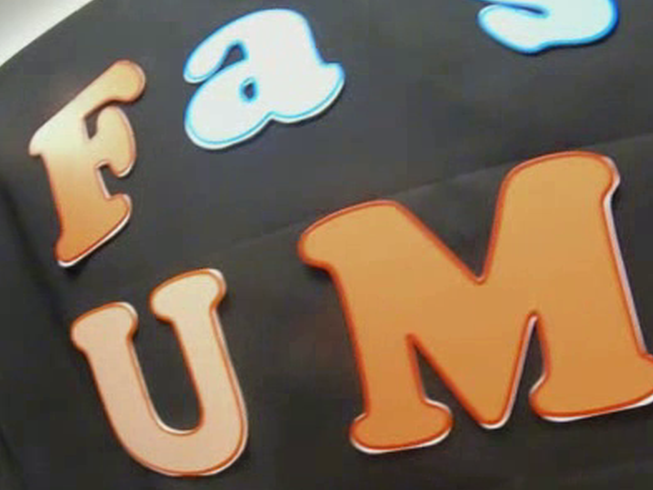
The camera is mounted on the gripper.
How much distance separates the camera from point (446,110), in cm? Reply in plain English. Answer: It's 58.5 cm away.
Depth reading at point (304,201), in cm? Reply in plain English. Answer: 63.2 cm, roughly.
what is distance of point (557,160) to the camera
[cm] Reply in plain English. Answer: I'd say 53.0 cm.
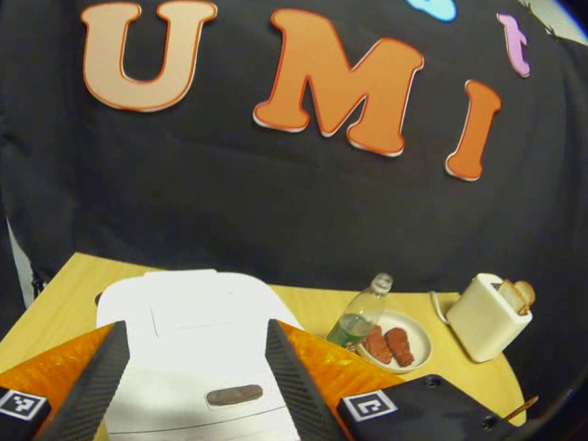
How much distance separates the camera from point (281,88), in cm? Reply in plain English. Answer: It's 53.7 cm away.
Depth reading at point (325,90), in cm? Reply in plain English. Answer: 55.0 cm, roughly.
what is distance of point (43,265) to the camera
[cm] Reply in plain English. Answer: I'd say 71.5 cm.
